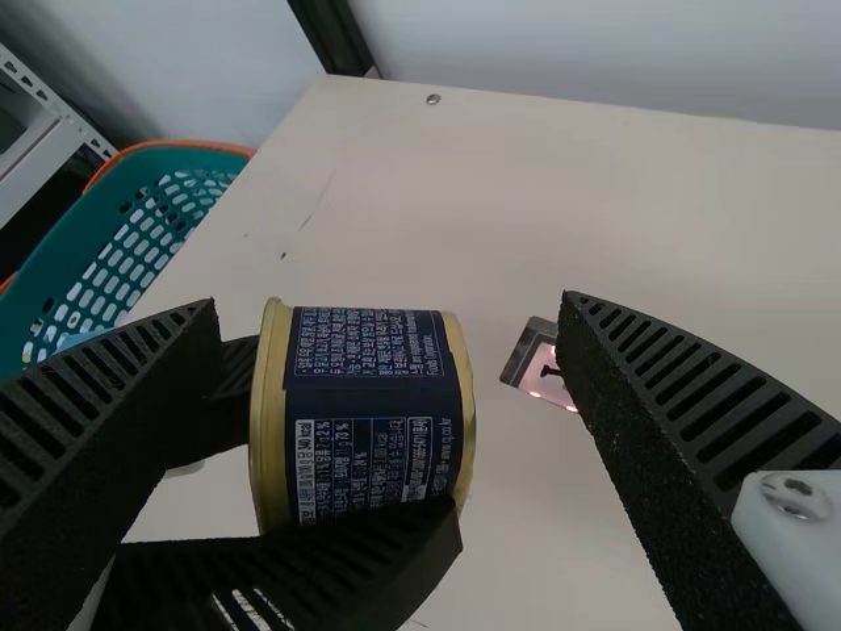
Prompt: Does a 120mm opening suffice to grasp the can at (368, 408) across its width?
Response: Yes.

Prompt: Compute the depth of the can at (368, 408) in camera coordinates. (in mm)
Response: ~119mm.

